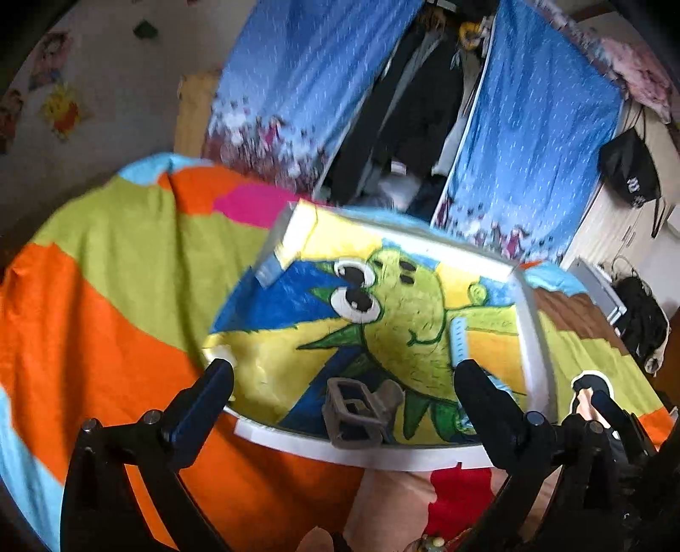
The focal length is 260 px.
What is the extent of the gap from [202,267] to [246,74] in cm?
95.1

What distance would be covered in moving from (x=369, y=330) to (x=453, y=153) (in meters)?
0.962

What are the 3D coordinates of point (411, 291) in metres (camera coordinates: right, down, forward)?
(0.083, 0.007, 0.303)

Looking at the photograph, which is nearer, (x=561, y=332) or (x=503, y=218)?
(x=561, y=332)

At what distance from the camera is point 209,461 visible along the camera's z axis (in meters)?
0.145

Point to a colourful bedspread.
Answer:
[106,297]

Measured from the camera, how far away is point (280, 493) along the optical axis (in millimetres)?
150

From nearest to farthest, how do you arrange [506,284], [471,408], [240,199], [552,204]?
[471,408]
[506,284]
[240,199]
[552,204]

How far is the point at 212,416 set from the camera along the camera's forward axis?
7.9 centimetres

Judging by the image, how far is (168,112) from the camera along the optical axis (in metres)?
1.346

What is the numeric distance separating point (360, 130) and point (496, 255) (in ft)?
2.376

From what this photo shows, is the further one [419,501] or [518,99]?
[518,99]

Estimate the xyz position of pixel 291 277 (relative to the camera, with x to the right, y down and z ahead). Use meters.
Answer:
(-0.055, -0.010, 0.285)

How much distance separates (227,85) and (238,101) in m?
0.092

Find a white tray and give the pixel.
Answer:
(353, 452)

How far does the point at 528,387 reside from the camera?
9.68 inches

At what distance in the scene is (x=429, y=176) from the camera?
3.314ft

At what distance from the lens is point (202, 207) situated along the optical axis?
359 mm

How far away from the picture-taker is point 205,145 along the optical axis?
862 millimetres
